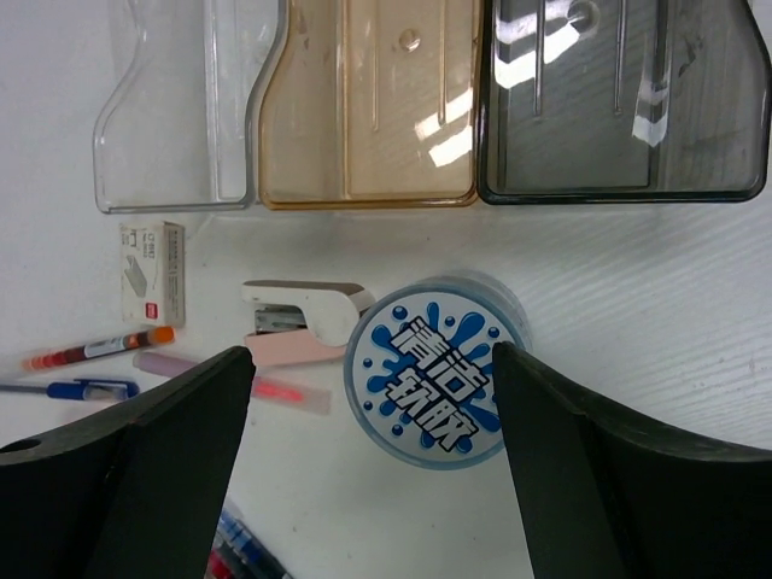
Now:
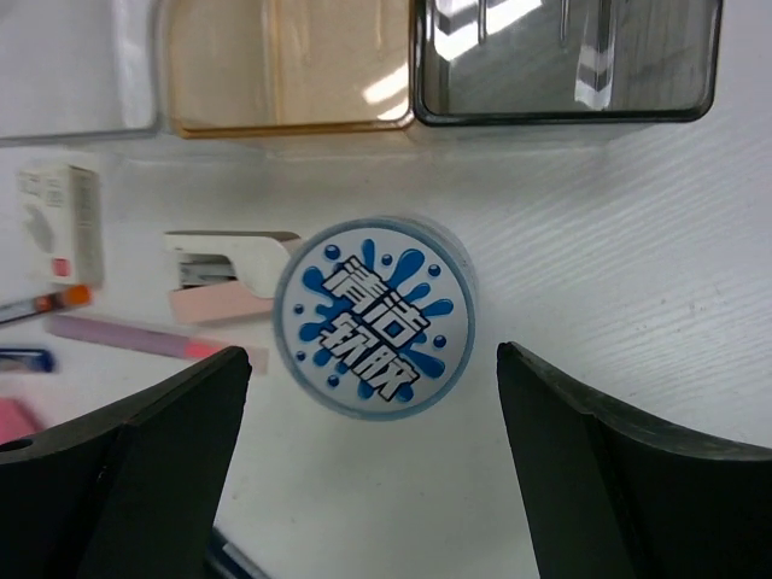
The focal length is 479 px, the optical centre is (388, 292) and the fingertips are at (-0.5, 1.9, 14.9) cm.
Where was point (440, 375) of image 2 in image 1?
[498, 430]
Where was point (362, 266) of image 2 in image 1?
[427, 326]
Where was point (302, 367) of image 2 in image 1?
[368, 416]
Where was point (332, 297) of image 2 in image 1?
[398, 353]
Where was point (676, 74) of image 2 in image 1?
[728, 153]
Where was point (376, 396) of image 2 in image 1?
[437, 446]
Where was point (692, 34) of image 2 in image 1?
[744, 117]
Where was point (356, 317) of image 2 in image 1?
[420, 372]
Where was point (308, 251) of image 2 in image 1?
[377, 311]
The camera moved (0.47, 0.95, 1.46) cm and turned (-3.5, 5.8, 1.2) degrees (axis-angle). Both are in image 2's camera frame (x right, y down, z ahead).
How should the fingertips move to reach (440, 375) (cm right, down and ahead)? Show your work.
Same point in image 1: (498, 430)
Lens distortion: small
Without the rotation = (498, 430) rotated by (3.5, -5.8, -1.2) degrees = (449, 395)
Disparity in y = 395 − 375 = 20 px
Pixels from centre = 395 − 292 = 103 px
Depth = (focal length × move down − pixels from centre × move ahead) / disparity = (479 × 0.95 − 103 × 1.46) / 20 = (455.05 − 150.38) / 20 = 304.67 / 20 = 15.2 cm
Right of the camera = (x − centre x) × depth / focal length = (440 − 388) × 15.2 / 479 = 1.7 cm
Down from the camera = (y − centre y) × depth / focal length = (375 − 292) × 15.2 / 479 = 2.6 cm
From the fingertips = (right, down, depth) − fingertips = (1.7, 2.6, 15.2) − (-0.5, 1.9, 14.9) = (2.2, 0.7, 0.3) cm
Between the fingers? maybe
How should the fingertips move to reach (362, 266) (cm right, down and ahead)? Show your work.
Same point in image 1: (427, 326)
Lens distortion: small
Without the rotation = (427, 326) rotated by (3.5, -5.8, -1.2) degrees = (379, 296)
Disparity in y = 296 − 266 = 30 px
Pixels from centre = 296 − 292 = 4 px
Depth = (focal length × move down − pixels from centre × move ahead) / disparity = (479 × 0.95 − 4 × 1.46) / 30 = (455.05 − 5.84) / 30 = 449.21 / 30 = 15.0 cm
Right of the camera = (x − centre x) × depth / focal length = (362 − 388) × 15.0 / 479 = -0.8 cm
Down from the camera = (y − centre y) × depth / focal length = (266 − 292) × 15.0 / 479 = -0.8 cm
From the fingertips = (right, down, depth) − fingertips = (-0.8, -0.8, 15.0) − (-0.5, 1.9, 14.9) = (-0.3, -2.7, 0.1) cm
Between the fingers? no
